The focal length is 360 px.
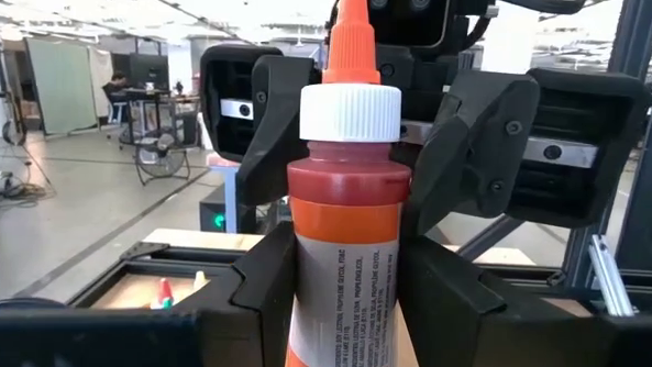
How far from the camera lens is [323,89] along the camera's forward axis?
89 mm

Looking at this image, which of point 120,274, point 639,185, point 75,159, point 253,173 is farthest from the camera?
point 75,159

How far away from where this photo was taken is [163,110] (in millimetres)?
5148

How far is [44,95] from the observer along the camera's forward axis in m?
4.947

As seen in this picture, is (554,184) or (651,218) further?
(651,218)

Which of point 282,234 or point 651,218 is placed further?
point 651,218

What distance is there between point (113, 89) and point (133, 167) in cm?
144.4

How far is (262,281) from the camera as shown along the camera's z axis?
2.70 inches

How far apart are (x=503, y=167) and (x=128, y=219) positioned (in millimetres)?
3323

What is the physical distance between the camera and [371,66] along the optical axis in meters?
0.094

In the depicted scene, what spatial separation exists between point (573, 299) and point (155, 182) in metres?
4.099

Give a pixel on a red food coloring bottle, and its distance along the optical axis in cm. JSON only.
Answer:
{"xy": [349, 200], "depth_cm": 8.8}

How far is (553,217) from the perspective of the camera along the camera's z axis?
0.491 feet

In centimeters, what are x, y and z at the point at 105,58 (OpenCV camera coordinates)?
(-321.3, -181.2, 505.5)

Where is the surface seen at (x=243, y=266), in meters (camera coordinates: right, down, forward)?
(-0.018, 0.018, 0.076)

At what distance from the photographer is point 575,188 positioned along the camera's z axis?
149 mm

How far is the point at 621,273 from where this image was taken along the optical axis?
0.626 m

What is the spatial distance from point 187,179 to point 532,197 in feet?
14.061
